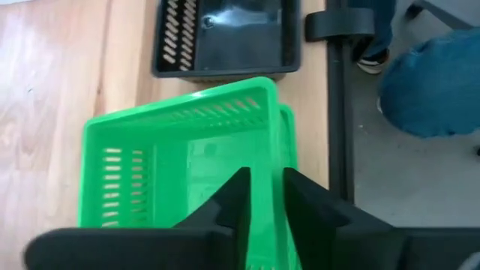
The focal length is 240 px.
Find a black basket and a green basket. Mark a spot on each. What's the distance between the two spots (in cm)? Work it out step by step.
Black basket: pixel (227, 40), depth ≈ 24.1 cm
Green basket: pixel (167, 147), depth ≈ 22.8 cm
Difference across the image ≈ 12.0 cm
Depth difference = 24.1 - 22.8 = 1.3 cm
Straight-line distance = √(difference across the image² + depth difference²) = √(12.0² + 1.3²) = 12.1 cm
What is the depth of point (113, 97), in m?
0.256
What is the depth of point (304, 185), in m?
0.083
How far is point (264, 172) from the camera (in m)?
0.189
